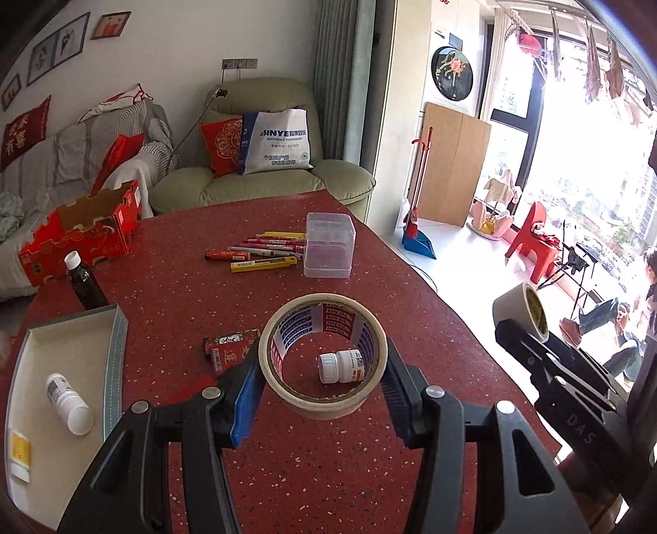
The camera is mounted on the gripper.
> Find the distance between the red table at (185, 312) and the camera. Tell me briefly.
Close to 29.5 centimeters.
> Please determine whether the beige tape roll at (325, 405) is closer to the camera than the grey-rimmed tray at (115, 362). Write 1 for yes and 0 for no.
1
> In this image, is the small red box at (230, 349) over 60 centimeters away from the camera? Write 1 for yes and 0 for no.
0
